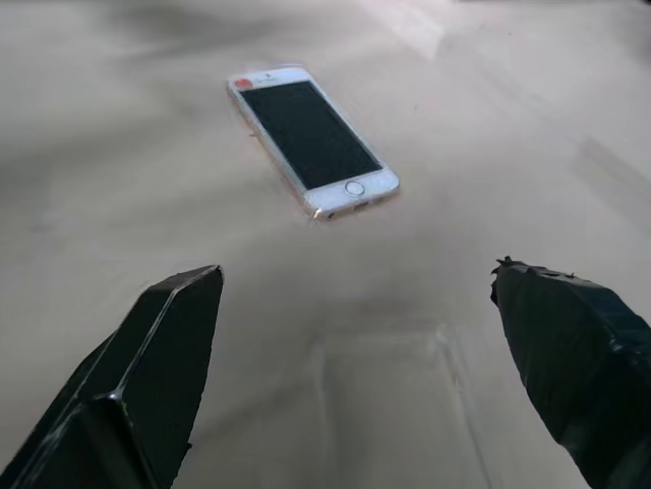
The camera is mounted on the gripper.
Operator: Could you check if pixel 157,82 is closer to the camera than 0.3 m?
Robot: yes
Operator: Estimate the camera's range to pixel 160,106.
Robot: about 0.221 m
Operator: Pixel 606,373 is less than 0.096 m from camera, true?
Robot: yes
Operator: Any idea how far pixel 157,82 is from pixel 606,373?
Robot: about 0.249 m
Operator: In the actual world, pixel 160,106 is how far from pixel 350,283?
Robot: about 0.146 m
Operator: Pixel 350,283 vs pixel 416,213, which is nearer the lens?
Robot: pixel 350,283
Operator: Pixel 411,155 and pixel 321,94: distance?
Robot: about 0.069 m
